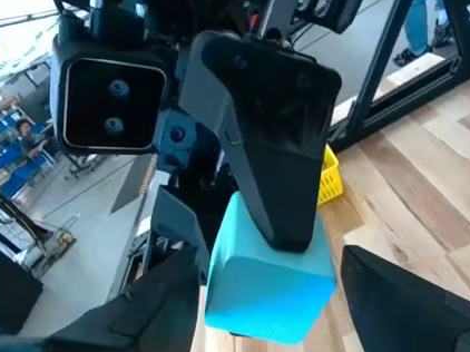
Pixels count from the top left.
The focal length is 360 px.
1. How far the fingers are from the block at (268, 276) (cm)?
The block at (268, 276) is 2 centimetres away.
